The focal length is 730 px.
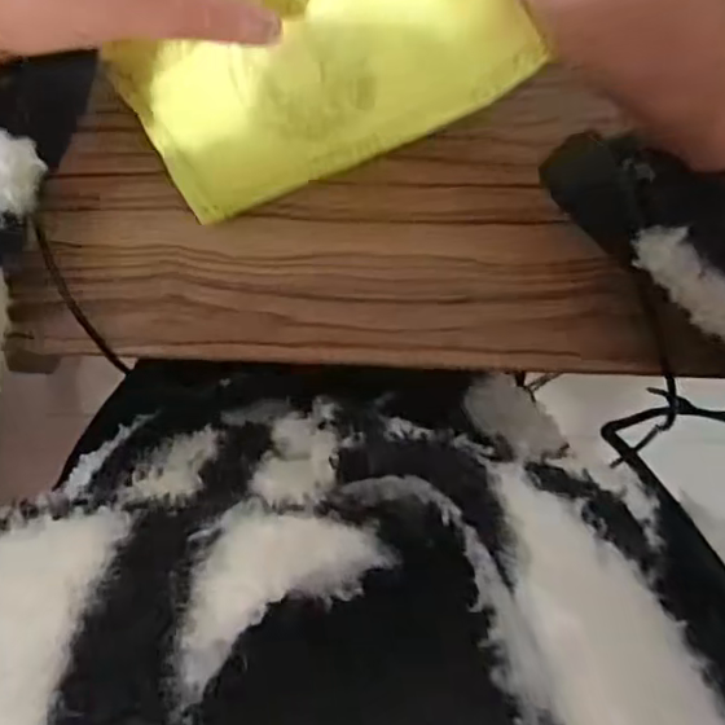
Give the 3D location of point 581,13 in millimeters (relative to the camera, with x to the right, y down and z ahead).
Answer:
(70, -115, 241)

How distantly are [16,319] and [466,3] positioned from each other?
0.23 meters

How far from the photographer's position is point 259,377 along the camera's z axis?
48.8 cm

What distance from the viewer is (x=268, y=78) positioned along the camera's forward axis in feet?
0.89

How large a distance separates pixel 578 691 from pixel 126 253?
25.0 centimetres

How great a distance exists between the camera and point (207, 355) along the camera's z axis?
0.35 m

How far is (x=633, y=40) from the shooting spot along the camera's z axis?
9.69 inches

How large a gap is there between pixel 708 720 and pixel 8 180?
247 millimetres

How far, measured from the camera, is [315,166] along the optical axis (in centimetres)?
29.7

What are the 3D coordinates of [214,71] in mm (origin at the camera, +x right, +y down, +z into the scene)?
(-60, -118, 275)

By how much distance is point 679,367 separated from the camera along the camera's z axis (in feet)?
1.24

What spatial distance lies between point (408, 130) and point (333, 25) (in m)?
0.05

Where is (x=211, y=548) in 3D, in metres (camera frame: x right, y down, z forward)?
(-0.034, 0.038, 0.162)

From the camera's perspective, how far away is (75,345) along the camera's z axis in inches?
12.68

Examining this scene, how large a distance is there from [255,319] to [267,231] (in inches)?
1.71

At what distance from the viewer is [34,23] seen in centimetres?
21.1

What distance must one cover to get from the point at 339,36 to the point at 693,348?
21.4 cm

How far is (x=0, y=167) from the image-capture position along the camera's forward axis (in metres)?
0.23
